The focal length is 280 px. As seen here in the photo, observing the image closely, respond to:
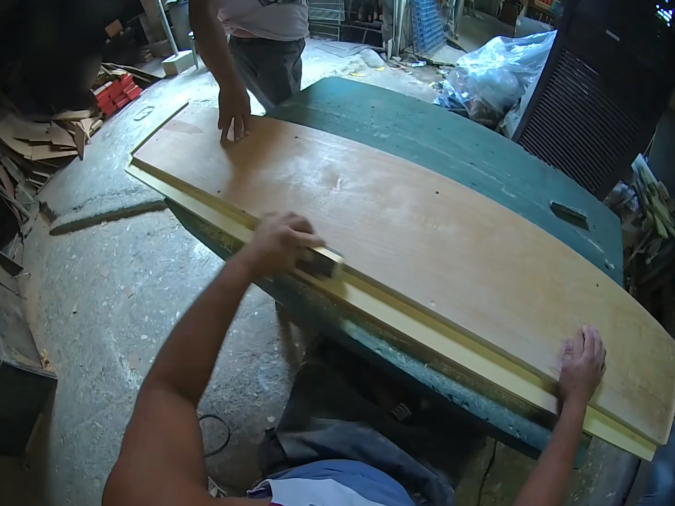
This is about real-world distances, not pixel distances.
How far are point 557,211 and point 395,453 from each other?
0.717 meters

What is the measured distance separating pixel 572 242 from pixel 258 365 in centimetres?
117.5

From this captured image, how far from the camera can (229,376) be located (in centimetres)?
105.2

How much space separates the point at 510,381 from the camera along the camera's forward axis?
40.2 centimetres

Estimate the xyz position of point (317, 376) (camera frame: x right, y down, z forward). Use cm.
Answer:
(-4.2, 27.2, 58.3)

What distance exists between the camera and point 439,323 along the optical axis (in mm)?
451

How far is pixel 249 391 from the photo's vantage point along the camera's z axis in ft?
3.339

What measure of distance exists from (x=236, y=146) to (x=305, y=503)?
2.488ft

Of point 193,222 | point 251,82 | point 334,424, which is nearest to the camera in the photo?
point 334,424

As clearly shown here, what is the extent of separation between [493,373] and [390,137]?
64.5 centimetres

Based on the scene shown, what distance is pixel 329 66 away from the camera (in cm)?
222.7

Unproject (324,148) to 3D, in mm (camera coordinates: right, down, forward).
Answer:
(-30, -255, 660)

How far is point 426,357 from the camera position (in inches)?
17.70

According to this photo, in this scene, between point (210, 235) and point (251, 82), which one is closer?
point (210, 235)

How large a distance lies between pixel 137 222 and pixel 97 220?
0.391 meters

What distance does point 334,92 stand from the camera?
906mm

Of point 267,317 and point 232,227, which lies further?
point 267,317

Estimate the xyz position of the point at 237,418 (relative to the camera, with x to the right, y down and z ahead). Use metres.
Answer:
(-0.403, 0.669, 0.954)

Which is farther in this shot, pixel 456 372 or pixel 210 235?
pixel 210 235

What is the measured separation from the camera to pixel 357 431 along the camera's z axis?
1.463 ft

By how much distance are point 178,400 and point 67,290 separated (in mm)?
1944

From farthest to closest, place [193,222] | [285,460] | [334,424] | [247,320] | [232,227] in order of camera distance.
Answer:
1. [247,320]
2. [193,222]
3. [232,227]
4. [334,424]
5. [285,460]

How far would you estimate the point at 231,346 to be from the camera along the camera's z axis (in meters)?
1.110
